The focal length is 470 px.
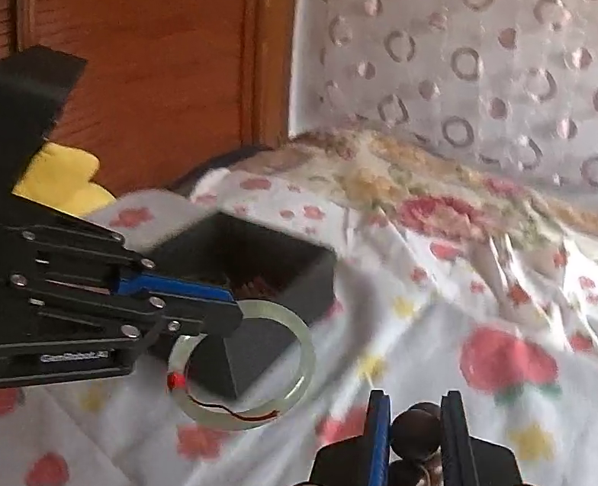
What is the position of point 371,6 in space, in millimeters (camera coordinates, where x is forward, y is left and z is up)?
(2006, -282, 1120)

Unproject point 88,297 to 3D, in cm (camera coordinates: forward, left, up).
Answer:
(17.0, 8.3, -1.9)

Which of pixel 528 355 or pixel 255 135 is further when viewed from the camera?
pixel 255 135

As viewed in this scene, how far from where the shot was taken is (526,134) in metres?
1.833

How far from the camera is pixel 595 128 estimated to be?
64.57 inches

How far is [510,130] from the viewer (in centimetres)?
187.0

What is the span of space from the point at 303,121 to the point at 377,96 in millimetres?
463

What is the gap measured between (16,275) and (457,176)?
131.4 cm

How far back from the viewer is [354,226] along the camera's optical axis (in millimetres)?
1068

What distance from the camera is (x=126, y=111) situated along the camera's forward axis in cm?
106.5

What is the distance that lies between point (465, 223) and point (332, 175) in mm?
378

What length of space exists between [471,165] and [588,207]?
571mm

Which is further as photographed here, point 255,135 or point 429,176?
point 255,135

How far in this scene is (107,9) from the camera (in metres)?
0.906

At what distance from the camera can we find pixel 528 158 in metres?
1.873

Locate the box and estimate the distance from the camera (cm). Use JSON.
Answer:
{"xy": [296, 254], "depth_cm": 37.0}

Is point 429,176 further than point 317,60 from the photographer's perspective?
No

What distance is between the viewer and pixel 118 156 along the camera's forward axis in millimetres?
1088

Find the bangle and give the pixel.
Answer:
(297, 388)
